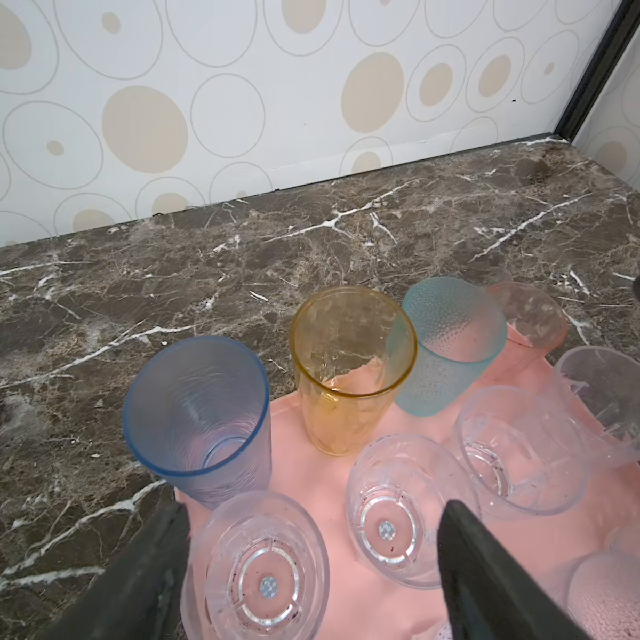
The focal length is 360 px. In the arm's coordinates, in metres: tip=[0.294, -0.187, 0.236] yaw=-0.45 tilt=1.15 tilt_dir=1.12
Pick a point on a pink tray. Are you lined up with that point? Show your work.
Pink tray: at (384, 609)
Spot straight below the gripper: (303, 598)
Gap right in the picture ≈ 0.060 m
Gap up in the picture ≈ -0.007 m
Picture right, in the arm's axes = (cos(yaw), sin(yaw)) = (cos(-0.45), sin(-0.45)) = (0.900, -0.435)
Picture up, in the arm's axes = (-sin(yaw), cos(yaw)) = (0.435, 0.900)
Move = gap right · picture right + gap up · picture up = 0.060 · (0.900, -0.435) + (-0.007) · (0.435, 0.900) = (0.051, -0.032) m
Target = tip + move = (0.294, -0.187) + (0.051, -0.032) = (0.345, -0.219) m
Length of the move = √(0.051² + (-0.032)²) = 0.060 m
Lined up (within 0.02 m)? 0.060 ≥ 0.02, so no
